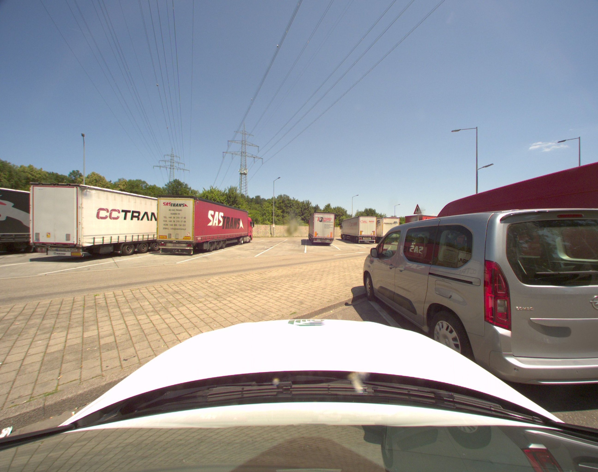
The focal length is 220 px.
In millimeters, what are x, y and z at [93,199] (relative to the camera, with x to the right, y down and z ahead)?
(-11345, -1881, 12087)

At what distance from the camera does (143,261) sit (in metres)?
12.7

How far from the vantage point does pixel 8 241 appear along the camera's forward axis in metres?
13.5

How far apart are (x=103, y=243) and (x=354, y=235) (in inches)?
1161

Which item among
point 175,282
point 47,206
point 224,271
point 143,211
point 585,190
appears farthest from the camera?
point 143,211

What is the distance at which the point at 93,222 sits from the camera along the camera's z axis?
1214 centimetres

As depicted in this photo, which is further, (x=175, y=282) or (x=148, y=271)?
(x=148, y=271)

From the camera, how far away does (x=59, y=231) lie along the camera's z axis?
1148cm

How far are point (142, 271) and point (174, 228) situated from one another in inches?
244

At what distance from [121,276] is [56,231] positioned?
270 inches

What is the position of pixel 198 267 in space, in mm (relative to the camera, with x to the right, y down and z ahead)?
(-4807, 1508, 10282)

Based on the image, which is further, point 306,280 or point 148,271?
point 148,271

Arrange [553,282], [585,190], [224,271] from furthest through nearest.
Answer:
[224,271], [585,190], [553,282]

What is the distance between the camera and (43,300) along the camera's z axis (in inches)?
203

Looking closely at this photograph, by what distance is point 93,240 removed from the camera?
12.2 meters

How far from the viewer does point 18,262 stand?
1152cm

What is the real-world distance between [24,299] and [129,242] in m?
10.7

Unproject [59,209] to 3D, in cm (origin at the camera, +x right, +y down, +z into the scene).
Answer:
(-1242, -129, 1140)

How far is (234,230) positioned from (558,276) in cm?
2342

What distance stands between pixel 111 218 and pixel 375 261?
15.5 m

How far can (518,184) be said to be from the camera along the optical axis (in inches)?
171

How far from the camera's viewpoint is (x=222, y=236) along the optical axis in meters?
20.3

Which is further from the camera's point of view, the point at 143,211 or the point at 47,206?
the point at 143,211
